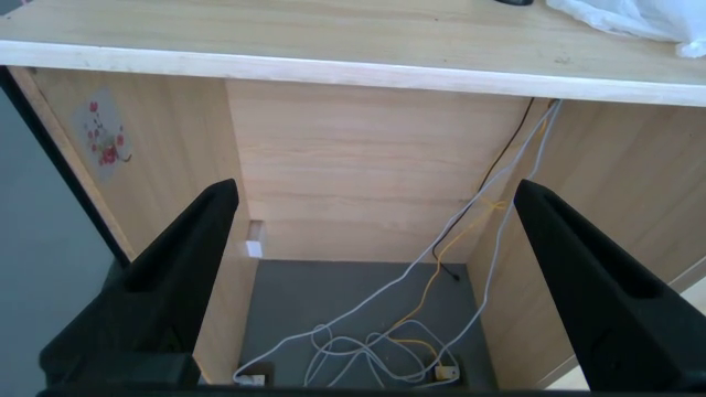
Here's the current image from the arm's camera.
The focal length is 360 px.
- How far away does the spot at (x=370, y=369) sit from the point where this was shot, in inches?
= 41.1
- How far away does the spot at (x=690, y=233) sit from the point where this was shot, in inches?
= 20.3
- How far away does the spot at (x=430, y=269) sit from the point where this was shot, in inches?
= 48.7
- How far away does the spot at (x=499, y=84) sit from the point where this was shot, in inches?
= 10.7
- How far away does the spot at (x=349, y=208) sit from the point where this was shot, in inches?
= 41.4
